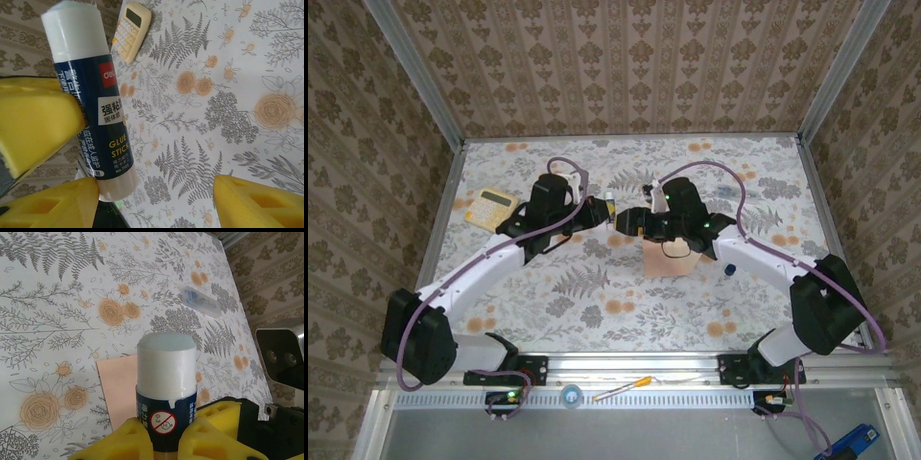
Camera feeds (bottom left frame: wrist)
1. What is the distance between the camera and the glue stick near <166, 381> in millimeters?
77
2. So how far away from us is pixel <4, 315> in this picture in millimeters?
255
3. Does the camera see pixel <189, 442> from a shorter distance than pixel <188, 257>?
Yes.
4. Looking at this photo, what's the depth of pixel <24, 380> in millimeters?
247
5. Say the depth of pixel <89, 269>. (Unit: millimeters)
349
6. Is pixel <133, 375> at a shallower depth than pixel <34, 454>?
No.
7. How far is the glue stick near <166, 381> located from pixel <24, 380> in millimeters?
226
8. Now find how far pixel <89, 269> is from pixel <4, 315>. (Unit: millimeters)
145
